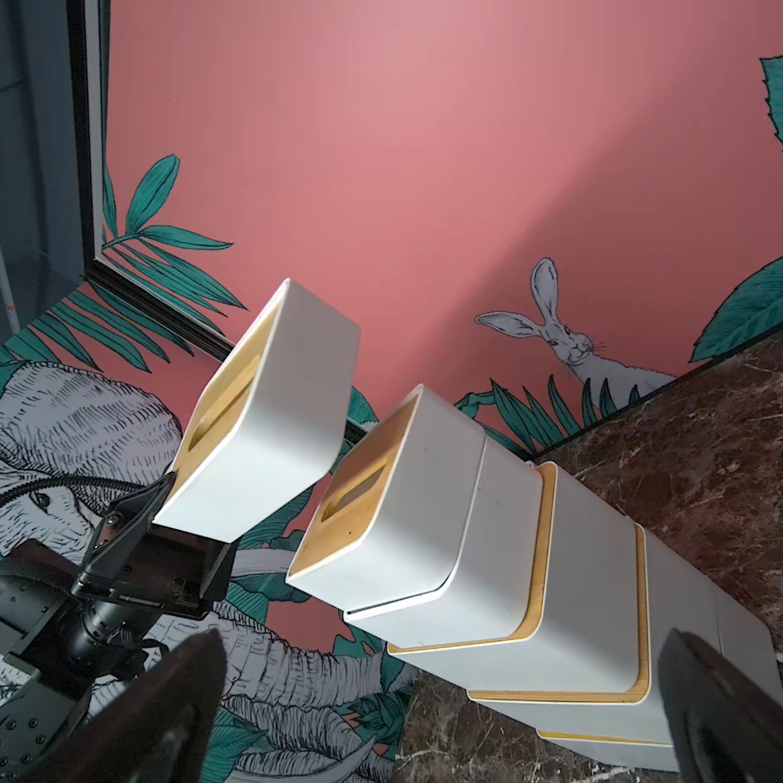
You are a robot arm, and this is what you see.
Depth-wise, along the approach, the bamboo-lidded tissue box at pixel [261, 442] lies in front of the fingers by 13.2 cm.
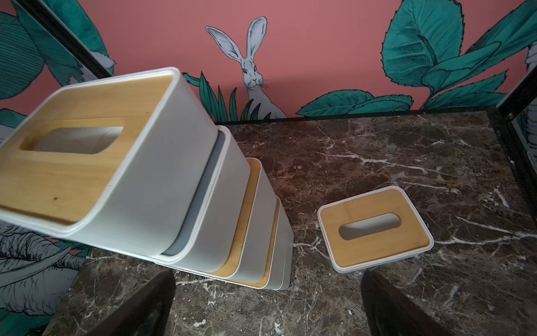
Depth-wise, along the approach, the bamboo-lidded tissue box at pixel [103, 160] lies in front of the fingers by 4.3 cm.
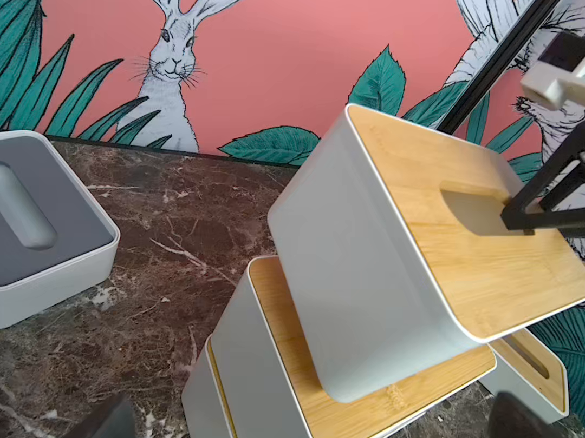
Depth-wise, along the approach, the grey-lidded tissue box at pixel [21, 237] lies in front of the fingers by 23.2 cm.
